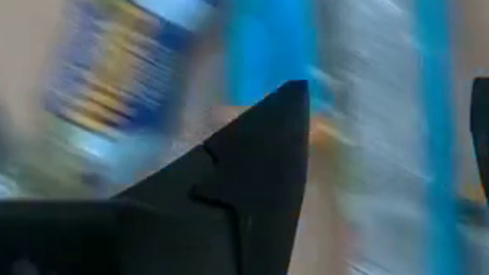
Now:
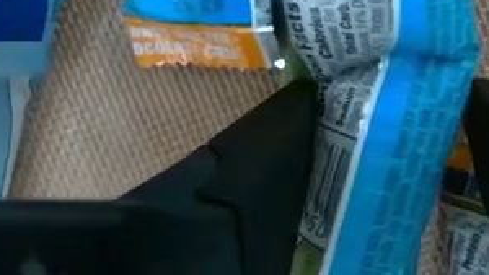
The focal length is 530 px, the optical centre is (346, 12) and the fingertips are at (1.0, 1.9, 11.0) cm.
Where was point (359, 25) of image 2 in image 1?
[398, 93]
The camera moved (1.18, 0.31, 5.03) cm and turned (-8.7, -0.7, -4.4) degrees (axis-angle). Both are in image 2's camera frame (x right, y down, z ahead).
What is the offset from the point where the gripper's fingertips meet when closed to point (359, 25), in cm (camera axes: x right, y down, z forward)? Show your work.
Match in image 1: (398, 93)
Lens distortion: small
Without the rotation = (398, 93) rotated by (8.7, 0.7, 4.4) degrees = (401, 16)
Shift in x = 401 - 359 = 42 px
Pixels from centre = 401 - 346 = 55 px
Depth = (focal length · move right - pixels from centre · move ahead) / shift = (530 · 1.18 - 55 · 5.03) / 42 = (625.4 - 276.65) / 42 = 348.75 / 42 = 8.3 cm
Right of the camera = (x - centre x) · depth / focal length = (359 - 346) · 8.3 / 530 = 0.2 cm
Down from the camera = (y - centre y) · depth / focal length = (25 - 12) · 8.3 / 530 = 0.2 cm
Offset = (right, down, depth) - fingertips = (0.2, 0.2, 8.3) - (1.0, 1.9, 11.0) = (-0.8, -1.7, -2.7) cm
Between the fingers? no
